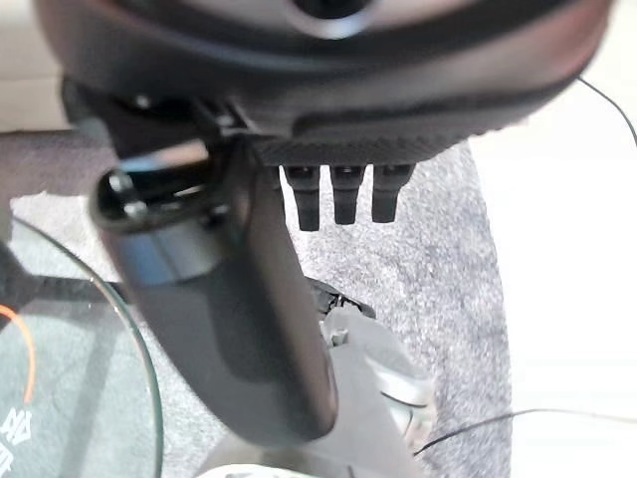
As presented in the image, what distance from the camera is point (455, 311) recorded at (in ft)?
1.784

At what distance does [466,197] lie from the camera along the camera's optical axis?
58.2 cm

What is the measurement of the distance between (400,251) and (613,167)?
45.7cm

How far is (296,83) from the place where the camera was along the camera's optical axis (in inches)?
1.88

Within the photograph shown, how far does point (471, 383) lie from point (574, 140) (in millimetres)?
521

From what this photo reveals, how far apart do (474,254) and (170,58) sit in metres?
0.607

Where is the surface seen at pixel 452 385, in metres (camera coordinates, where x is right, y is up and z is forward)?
(0.237, -0.241, 0.519)

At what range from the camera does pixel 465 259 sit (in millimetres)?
560

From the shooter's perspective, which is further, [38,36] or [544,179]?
[544,179]

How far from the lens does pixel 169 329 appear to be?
0.061 meters

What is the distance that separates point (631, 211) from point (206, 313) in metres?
0.810

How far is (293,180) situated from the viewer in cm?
13.6

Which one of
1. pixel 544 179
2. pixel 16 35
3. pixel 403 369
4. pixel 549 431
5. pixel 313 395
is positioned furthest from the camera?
pixel 544 179

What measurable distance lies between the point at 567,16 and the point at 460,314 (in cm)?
56.7

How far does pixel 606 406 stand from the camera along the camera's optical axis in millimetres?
497

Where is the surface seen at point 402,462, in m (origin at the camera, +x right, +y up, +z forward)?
(0.028, -0.069, 0.096)

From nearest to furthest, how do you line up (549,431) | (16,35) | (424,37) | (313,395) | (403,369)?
(424,37)
(313,395)
(403,369)
(16,35)
(549,431)

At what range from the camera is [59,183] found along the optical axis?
62.5 centimetres

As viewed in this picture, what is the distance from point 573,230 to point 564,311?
0.506 ft

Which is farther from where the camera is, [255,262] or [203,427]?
[203,427]

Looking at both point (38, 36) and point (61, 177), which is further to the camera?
point (61, 177)

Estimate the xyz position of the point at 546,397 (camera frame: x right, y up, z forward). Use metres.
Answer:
(0.394, -0.257, 0.506)

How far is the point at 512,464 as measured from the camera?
0.490 meters
